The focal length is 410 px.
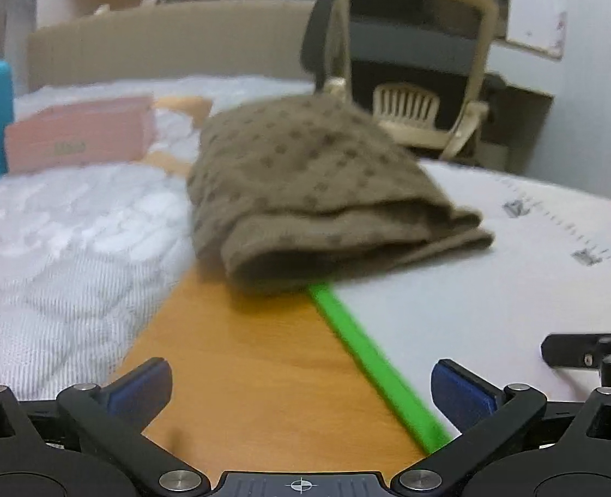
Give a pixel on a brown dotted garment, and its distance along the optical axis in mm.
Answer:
[315, 187], 278 mm

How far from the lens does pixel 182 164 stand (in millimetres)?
449

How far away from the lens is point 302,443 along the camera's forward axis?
0.153 m

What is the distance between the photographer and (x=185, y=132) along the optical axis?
0.610 meters

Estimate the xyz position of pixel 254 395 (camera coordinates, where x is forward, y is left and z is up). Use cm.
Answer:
(17.5, 2.3, -6.6)

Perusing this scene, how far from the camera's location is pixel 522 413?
7.8 cm

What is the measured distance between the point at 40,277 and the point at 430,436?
0.846 ft

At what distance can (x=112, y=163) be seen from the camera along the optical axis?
46.2 cm

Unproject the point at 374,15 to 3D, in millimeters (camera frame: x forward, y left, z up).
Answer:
(1024, -199, 667)

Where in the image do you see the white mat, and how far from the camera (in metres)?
(490, 252), 0.302 metres

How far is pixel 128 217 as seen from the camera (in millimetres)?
333

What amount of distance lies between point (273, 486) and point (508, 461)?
4.2 centimetres

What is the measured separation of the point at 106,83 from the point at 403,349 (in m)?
1.645

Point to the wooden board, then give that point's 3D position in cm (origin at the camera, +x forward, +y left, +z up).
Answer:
[244, 367], at (19.0, 2.9, -5.7)

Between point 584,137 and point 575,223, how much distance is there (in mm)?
1085

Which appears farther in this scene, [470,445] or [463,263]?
[463,263]

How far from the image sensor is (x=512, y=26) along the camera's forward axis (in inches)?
53.85

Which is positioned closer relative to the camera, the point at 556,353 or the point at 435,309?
the point at 556,353

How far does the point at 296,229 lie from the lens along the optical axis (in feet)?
0.780

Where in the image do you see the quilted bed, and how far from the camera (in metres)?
(26, 274), 0.241 metres

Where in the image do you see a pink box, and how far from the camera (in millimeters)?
[81, 138], 448 millimeters

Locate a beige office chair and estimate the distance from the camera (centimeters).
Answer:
(413, 67), 108.7 centimeters

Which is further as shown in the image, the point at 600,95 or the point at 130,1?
the point at 130,1
